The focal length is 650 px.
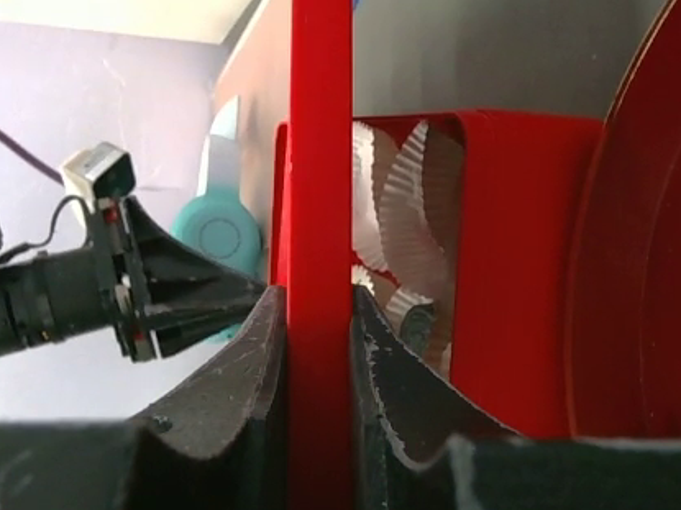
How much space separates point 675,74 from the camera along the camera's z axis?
0.186m

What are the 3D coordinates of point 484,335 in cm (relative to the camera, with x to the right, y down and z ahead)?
(4.8, 2.6, 21.5)

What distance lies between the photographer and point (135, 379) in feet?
2.598

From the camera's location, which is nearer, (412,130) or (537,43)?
(537,43)

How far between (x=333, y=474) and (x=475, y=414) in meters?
0.038

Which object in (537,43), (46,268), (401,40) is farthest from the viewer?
(46,268)

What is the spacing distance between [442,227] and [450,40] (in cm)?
10.4

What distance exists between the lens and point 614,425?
215 millimetres

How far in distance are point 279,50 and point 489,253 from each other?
1.299ft

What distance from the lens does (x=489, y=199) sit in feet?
0.686

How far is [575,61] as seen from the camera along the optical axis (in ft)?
0.806

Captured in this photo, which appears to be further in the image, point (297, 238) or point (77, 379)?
point (77, 379)

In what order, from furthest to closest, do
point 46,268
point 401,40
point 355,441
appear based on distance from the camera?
point 46,268 > point 401,40 > point 355,441

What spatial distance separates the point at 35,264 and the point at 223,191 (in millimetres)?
180

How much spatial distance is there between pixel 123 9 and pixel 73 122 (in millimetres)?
163

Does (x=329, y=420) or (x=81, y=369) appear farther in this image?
(x=81, y=369)

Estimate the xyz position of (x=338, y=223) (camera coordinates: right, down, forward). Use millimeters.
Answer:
(0, -6, 118)

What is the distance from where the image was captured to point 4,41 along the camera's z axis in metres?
0.708

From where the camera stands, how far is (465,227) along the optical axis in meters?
0.207

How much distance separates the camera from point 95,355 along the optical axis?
772 millimetres

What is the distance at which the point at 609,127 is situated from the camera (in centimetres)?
19.8

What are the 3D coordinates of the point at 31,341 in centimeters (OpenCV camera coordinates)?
(-19.2, 5.4, 40.2)

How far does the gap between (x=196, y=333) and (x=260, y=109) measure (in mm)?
252
